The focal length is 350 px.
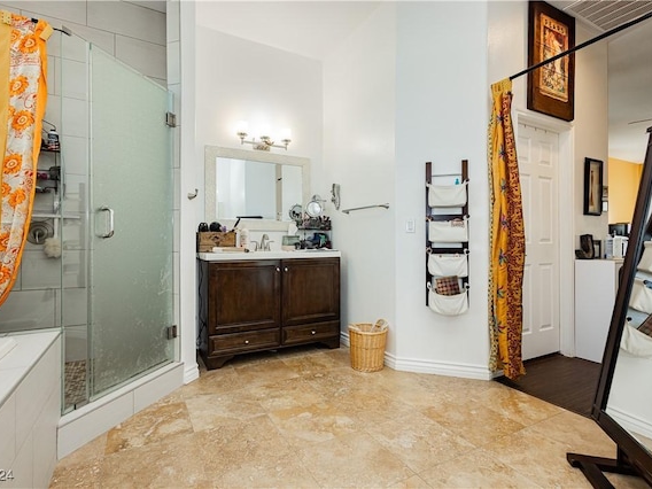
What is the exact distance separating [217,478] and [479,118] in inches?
104

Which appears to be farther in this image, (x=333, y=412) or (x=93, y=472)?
(x=333, y=412)

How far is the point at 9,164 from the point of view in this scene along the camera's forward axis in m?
1.45

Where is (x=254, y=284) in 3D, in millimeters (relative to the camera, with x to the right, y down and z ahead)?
(-578, 317, 2763)

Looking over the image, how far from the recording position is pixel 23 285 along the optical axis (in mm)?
2321

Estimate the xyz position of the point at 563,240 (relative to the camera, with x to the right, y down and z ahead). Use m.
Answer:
(2.06, -0.04, 3.09)

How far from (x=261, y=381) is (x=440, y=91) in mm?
2472

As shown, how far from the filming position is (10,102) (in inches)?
57.5

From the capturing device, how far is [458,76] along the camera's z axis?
2.55 meters

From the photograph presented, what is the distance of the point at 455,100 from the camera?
8.40 ft

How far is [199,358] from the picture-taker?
9.36 feet

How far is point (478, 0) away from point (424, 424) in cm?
280

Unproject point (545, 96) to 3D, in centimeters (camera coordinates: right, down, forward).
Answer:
(176, -119, 285)

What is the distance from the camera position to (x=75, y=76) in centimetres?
179

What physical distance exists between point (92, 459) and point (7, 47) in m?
1.85

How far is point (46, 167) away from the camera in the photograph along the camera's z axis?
2391mm

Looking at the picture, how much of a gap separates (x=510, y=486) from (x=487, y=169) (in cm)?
189

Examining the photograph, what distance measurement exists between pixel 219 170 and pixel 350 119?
1316 mm

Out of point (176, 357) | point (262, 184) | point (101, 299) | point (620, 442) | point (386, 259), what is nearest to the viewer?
point (620, 442)

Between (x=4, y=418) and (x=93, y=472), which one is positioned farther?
(x=93, y=472)

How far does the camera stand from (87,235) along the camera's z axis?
1815 millimetres

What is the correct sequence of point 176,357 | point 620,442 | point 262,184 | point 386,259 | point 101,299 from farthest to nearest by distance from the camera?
point 262,184 > point 386,259 > point 176,357 > point 101,299 > point 620,442

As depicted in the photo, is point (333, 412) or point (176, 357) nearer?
point (333, 412)
